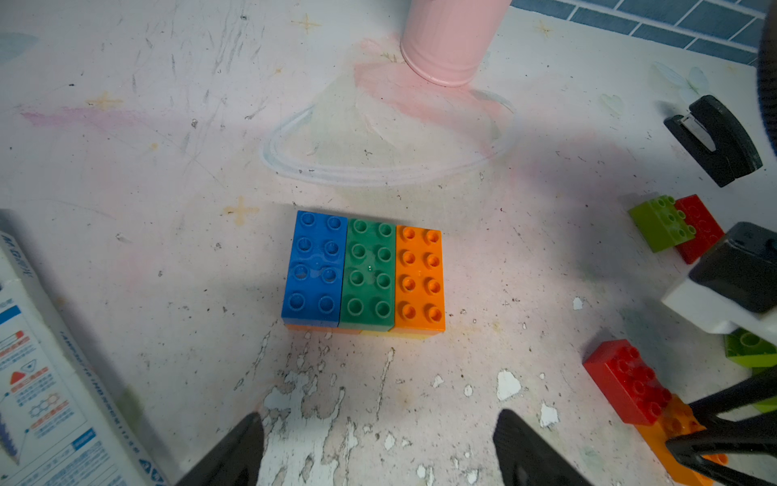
- Before I pick it up, is the green brick at (370, 240) wider than 20 mm?
- yes
